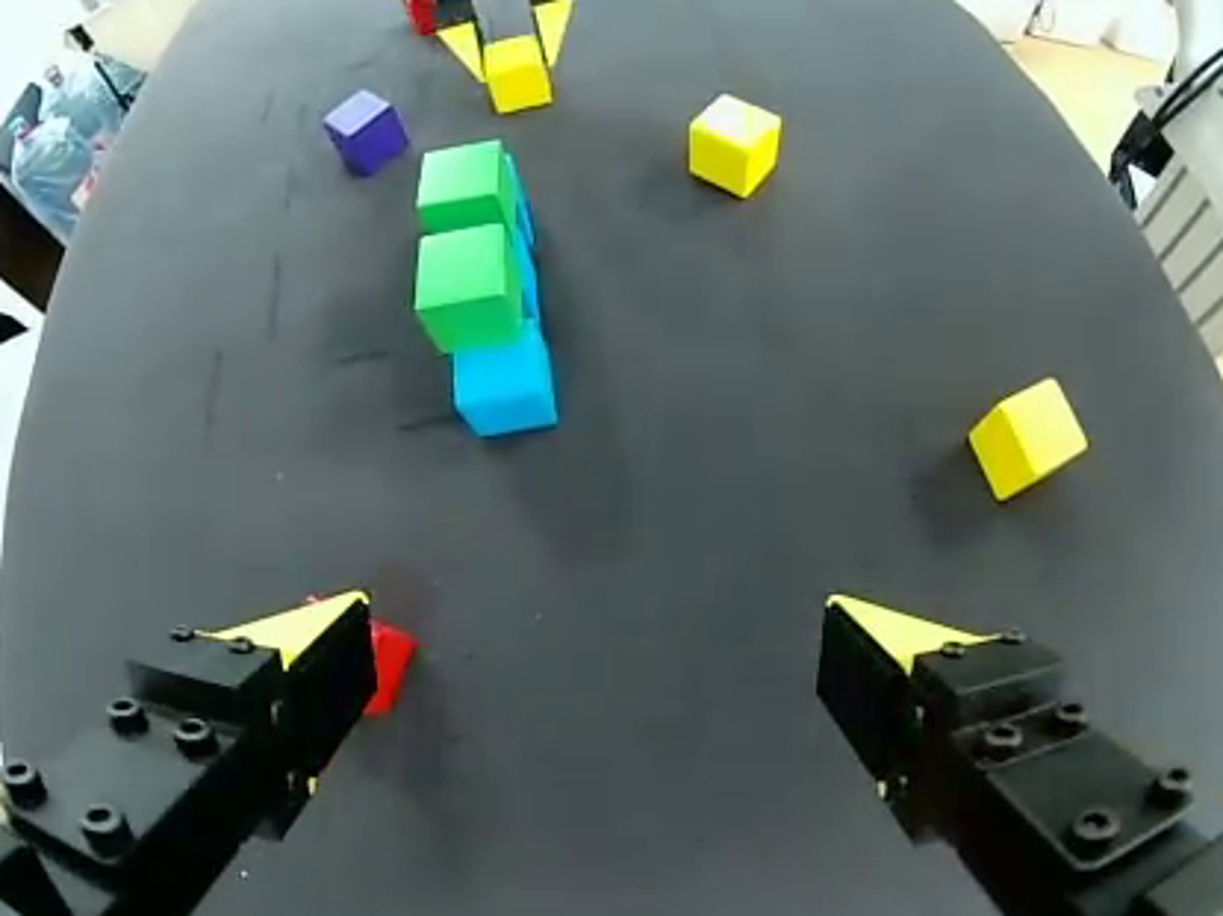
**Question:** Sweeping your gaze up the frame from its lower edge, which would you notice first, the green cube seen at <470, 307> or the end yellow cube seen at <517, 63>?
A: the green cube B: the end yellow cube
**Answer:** A

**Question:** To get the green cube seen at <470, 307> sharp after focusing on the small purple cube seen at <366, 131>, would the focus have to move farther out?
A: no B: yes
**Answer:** A

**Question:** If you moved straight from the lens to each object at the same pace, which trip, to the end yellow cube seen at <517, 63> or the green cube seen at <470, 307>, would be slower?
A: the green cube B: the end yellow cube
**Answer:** B

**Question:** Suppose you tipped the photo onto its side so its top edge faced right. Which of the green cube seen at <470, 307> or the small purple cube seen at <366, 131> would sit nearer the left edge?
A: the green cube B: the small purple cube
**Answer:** A

